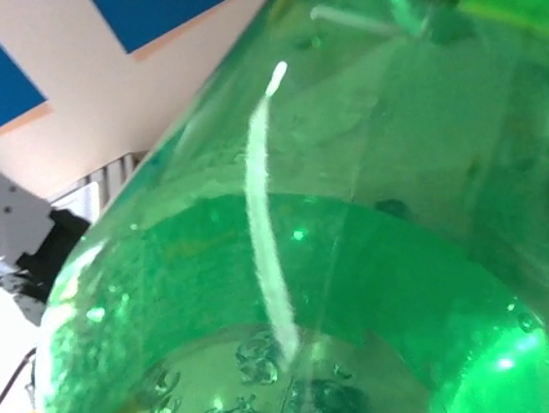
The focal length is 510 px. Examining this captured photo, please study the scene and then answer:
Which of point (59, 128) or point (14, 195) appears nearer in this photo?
point (14, 195)

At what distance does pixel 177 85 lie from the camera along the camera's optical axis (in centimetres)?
72.3

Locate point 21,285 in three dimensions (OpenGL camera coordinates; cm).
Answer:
(-20.9, -6.6, -41.8)

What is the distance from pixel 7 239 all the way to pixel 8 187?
4.1 centimetres

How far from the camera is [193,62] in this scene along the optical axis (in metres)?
0.710

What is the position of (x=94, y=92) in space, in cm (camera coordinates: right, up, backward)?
(-24.3, 15.3, -69.7)

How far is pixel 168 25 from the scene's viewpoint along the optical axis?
671 millimetres

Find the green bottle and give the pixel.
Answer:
(365,288)

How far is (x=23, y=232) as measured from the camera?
1.360ft

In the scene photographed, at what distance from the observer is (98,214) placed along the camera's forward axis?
0.684 meters

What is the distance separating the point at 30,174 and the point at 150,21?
0.933ft

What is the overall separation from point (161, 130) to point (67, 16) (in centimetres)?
19.5

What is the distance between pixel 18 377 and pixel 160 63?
16.77 inches

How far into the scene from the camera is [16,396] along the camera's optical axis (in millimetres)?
518

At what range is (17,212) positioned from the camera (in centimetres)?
41.4

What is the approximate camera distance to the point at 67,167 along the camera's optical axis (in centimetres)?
75.2
